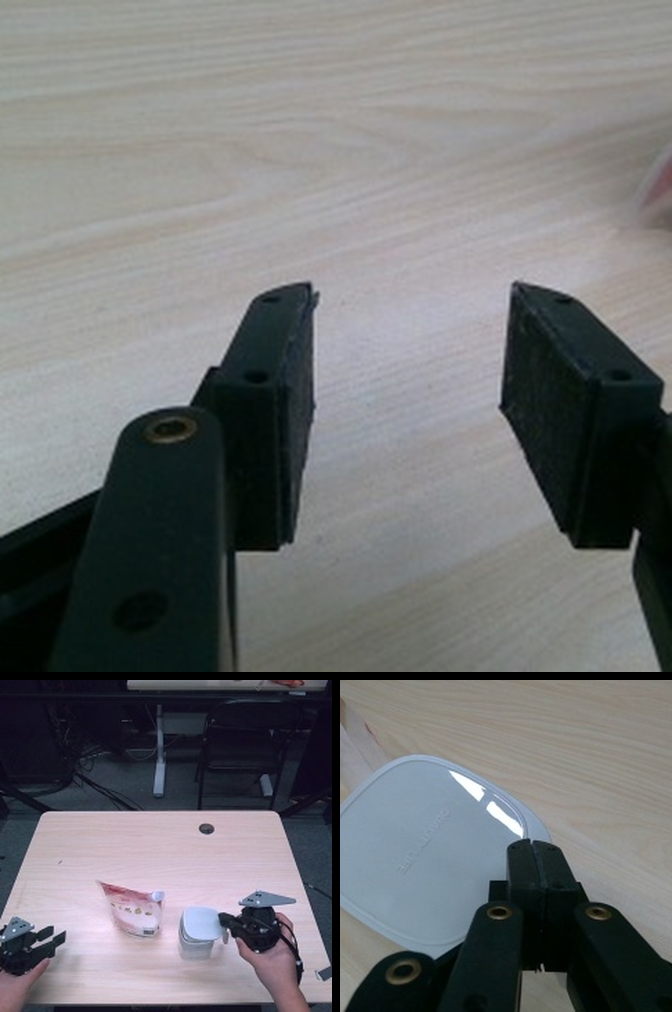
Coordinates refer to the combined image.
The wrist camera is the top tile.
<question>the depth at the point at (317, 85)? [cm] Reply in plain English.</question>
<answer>Estimated at 22.4 cm.</answer>
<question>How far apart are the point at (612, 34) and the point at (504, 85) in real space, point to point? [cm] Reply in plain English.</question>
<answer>Looks like 7.4 cm.</answer>
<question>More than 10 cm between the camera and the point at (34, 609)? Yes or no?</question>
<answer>No</answer>
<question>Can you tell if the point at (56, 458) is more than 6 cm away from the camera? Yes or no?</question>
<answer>Yes</answer>
